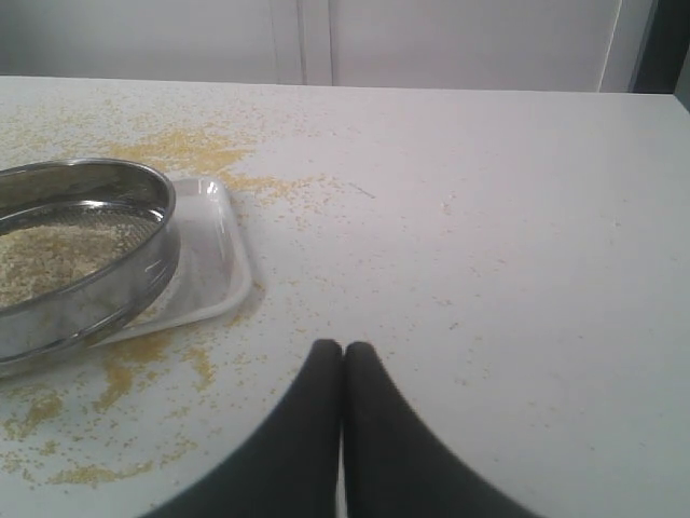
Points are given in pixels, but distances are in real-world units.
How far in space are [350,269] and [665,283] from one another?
22.2 cm

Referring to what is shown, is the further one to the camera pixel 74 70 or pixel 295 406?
pixel 74 70

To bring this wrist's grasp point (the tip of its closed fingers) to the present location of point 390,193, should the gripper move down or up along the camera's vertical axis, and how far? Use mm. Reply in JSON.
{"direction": "up", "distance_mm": 72}

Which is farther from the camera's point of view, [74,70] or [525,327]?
[74,70]

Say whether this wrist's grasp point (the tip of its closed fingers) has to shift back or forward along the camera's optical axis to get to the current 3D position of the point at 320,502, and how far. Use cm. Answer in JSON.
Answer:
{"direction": "back", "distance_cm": 5.8}

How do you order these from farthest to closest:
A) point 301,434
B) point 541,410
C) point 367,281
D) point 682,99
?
point 682,99 > point 367,281 > point 541,410 > point 301,434

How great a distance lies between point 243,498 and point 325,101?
0.638m

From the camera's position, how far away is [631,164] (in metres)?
0.512

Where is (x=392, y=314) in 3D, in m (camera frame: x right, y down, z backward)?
(0.034, 0.053, -0.362)

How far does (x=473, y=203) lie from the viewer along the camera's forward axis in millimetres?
469

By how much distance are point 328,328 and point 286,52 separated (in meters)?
0.819

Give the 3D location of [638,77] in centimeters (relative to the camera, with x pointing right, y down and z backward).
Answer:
(56.9, -30.9, -103.5)

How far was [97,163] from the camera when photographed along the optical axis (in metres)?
0.439

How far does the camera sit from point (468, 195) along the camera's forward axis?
0.479 m

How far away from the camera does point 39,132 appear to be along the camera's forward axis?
2.031 ft

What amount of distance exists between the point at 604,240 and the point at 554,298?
87 millimetres

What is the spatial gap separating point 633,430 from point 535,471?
6.3 centimetres

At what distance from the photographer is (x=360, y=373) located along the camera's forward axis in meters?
0.099

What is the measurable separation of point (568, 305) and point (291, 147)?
1.078 ft

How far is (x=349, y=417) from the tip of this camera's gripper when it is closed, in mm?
27

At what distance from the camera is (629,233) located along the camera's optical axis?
42.5cm

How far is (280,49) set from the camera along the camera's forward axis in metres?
1.042

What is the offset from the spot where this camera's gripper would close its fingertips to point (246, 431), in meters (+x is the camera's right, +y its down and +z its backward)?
(-0.053, 0.074, -0.173)

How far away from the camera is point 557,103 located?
63.3cm

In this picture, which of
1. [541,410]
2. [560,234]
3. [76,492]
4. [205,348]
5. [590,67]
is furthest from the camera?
[590,67]

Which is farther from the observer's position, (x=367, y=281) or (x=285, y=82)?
(x=285, y=82)

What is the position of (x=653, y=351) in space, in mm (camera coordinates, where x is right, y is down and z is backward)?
(190, 70, -329)
